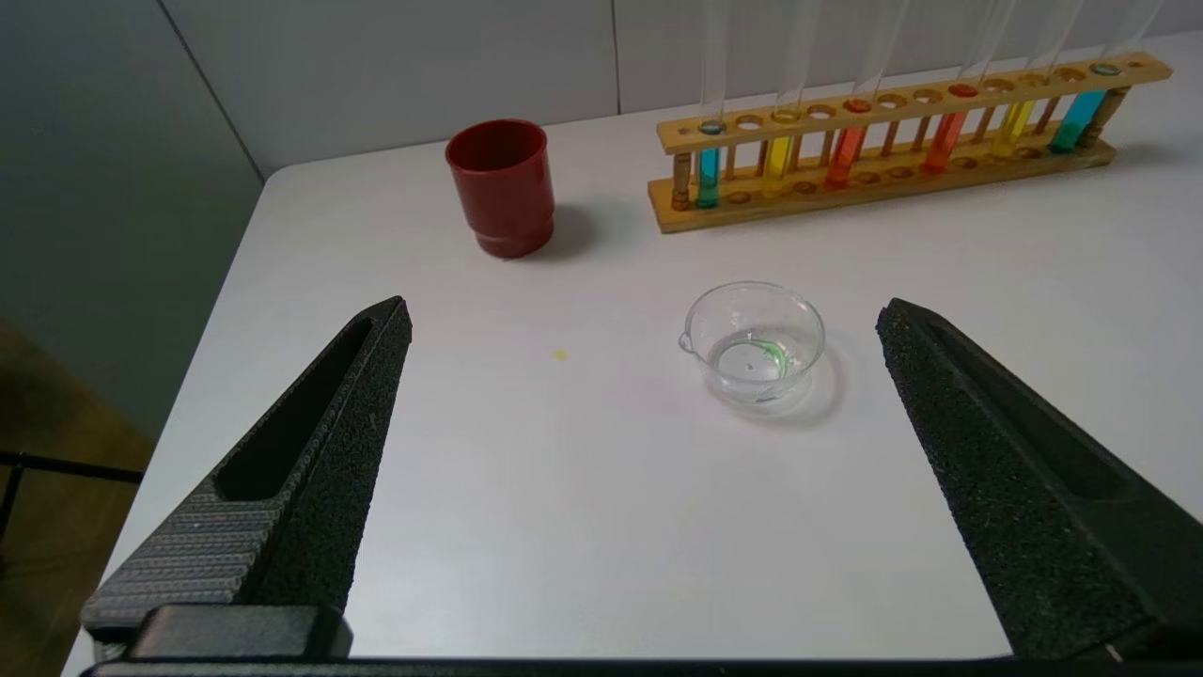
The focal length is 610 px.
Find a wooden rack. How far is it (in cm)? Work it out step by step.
Pixel: (891, 175)
Edge pixels: (673, 176), (1117, 107)
Apparent size = √((1117 - 673)² + (176 - 107)²) = 449 px
Real size ≈ 37.6 cm
Distance from the camera = focal length · real size / apparent size = 610 · 37.6 / 449 = 51.1 cm
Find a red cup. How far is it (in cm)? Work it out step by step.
Pixel: (499, 149)
Edge pixels: (492, 120), (509, 257)
Apparent size = √((509 - 492)² + (257 - 120)²) = 138 px
Real size ≈ 11.5 cm
Distance from the camera = focal length · real size / apparent size = 610 · 11.5 / 138 = 50.8 cm
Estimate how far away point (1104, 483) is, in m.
0.077
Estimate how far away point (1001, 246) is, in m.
0.481
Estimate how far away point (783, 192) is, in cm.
53.0
